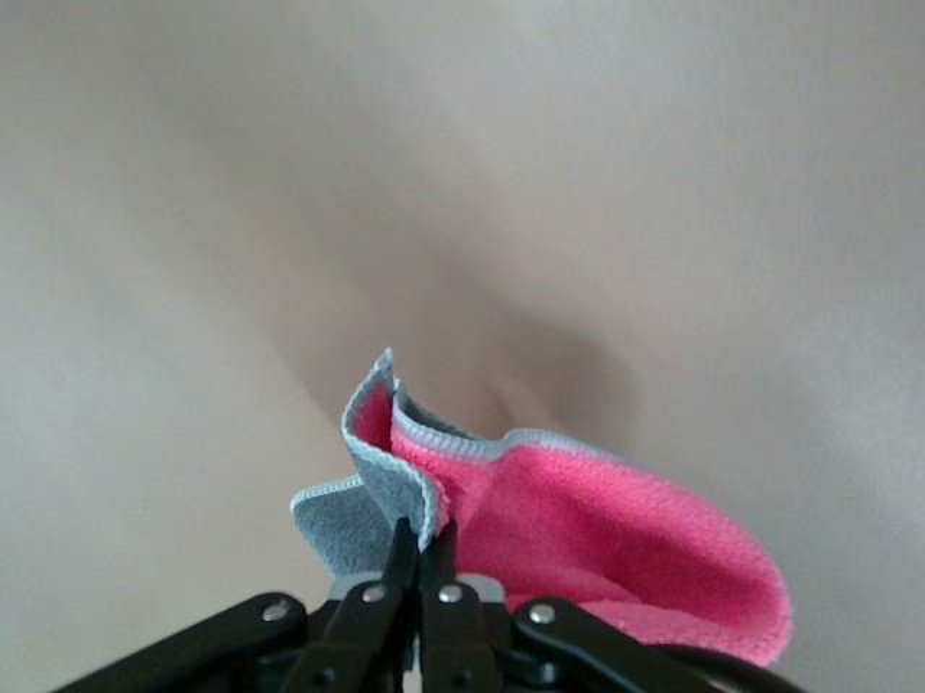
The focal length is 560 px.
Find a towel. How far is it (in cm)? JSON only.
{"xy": [557, 519], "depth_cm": 16.6}
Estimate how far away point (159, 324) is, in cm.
35.4
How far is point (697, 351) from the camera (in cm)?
26.0
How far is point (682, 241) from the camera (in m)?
0.250
